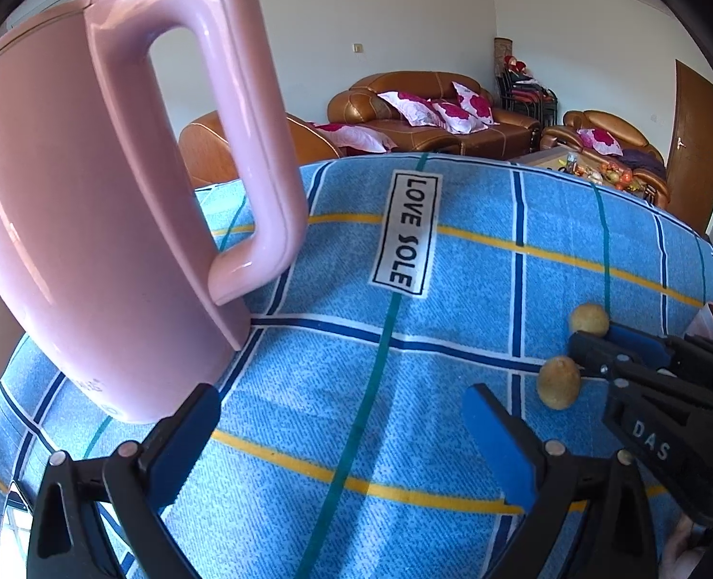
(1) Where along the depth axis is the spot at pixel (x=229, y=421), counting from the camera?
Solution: 131 millimeters
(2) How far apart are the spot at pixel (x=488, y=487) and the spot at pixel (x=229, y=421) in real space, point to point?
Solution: 131 millimeters
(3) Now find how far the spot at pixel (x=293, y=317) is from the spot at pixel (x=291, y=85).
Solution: 2236 millimeters
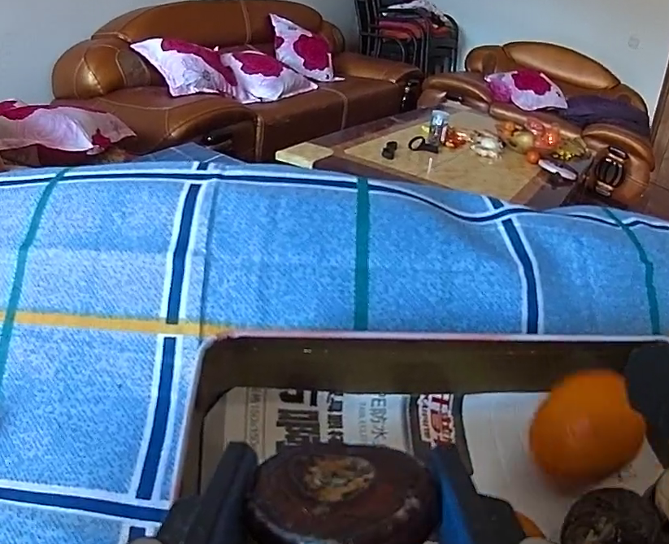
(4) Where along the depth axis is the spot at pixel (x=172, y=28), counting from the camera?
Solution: 2202 millimeters
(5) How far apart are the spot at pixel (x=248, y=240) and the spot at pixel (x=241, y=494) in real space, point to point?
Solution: 139 millimeters
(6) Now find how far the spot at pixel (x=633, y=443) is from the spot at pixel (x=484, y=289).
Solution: 95 millimeters
